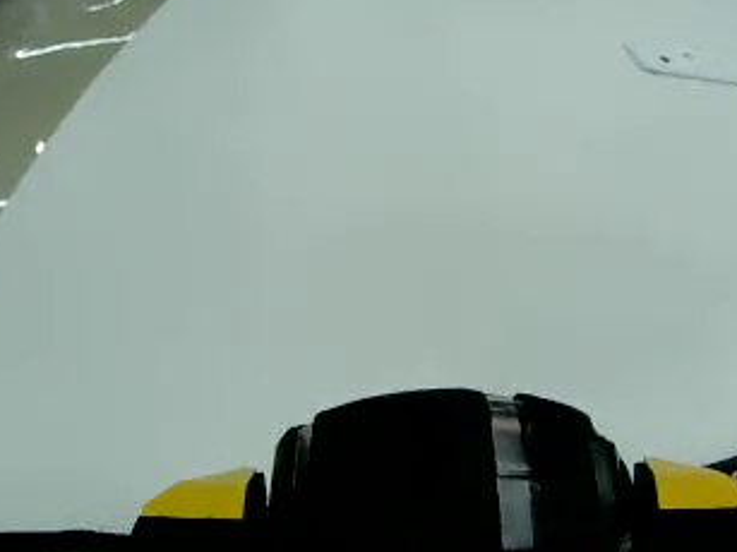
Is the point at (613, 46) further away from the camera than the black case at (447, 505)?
Yes
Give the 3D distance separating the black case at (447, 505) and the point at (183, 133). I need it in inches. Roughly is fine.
11 inches
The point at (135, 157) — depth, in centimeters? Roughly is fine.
28 centimeters
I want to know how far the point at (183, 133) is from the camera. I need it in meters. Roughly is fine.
0.30 meters
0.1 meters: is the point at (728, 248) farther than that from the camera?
Yes
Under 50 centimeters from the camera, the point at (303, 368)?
Yes
